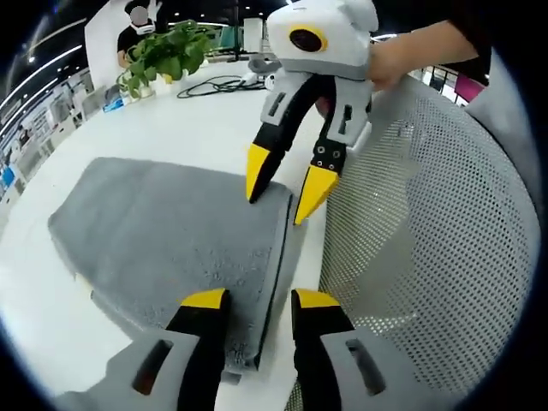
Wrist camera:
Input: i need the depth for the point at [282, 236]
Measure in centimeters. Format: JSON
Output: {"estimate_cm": 15.0}
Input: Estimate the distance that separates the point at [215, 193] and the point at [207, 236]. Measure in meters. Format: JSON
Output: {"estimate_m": 0.049}
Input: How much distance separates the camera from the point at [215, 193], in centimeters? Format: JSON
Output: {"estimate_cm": 17.7}
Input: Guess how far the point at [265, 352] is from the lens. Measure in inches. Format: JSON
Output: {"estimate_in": 4.0}
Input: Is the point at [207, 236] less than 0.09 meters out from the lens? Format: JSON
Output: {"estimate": false}
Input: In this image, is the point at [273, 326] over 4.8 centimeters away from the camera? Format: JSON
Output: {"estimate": true}
